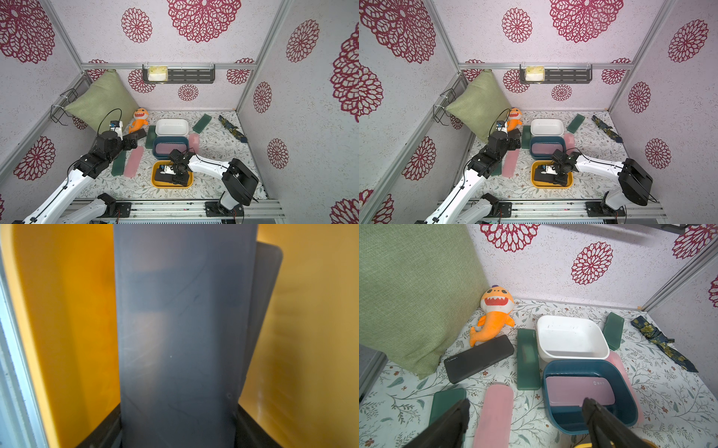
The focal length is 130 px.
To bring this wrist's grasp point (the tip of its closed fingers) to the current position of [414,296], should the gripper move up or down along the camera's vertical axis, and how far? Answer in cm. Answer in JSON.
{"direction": "up", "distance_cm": 12.2}

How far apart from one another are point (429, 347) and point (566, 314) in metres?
0.505

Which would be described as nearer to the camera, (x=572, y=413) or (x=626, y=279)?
(x=572, y=413)

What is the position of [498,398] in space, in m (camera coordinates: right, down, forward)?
(-0.082, 0.155, 0.328)

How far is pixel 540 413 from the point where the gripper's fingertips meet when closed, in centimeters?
28.5

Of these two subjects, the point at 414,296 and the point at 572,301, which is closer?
the point at 414,296

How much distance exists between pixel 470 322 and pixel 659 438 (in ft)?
2.194

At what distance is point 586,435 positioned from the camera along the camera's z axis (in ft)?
1.059

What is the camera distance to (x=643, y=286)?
606 mm

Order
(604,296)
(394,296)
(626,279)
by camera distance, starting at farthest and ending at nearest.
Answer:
(604,296) > (626,279) > (394,296)

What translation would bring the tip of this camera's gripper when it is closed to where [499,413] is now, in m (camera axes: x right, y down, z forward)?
(-0.075, 0.132, 0.216)

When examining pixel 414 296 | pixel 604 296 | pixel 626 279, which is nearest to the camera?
pixel 414 296

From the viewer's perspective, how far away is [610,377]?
39.0cm

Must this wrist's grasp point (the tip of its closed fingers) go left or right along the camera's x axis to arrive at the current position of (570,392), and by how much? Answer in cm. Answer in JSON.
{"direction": "right", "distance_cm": 11.3}

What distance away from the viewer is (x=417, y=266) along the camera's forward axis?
0.235 metres

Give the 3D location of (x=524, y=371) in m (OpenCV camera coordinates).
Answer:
(-0.017, 0.102, 0.374)

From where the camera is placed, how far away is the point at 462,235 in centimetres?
32.9

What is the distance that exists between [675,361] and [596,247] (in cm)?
54.7

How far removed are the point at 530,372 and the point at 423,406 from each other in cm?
27.3

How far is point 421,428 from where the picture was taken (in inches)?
11.01

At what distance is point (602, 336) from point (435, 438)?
19.94 inches

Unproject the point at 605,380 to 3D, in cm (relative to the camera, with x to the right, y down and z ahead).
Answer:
(24.0, 13.7, 39.7)

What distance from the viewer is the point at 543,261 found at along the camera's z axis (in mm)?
495

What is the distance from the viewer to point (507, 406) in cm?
32.1

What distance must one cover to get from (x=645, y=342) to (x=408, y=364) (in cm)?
84.9

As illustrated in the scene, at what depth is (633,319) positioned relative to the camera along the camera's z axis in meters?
0.634

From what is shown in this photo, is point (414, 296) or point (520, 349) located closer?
point (414, 296)
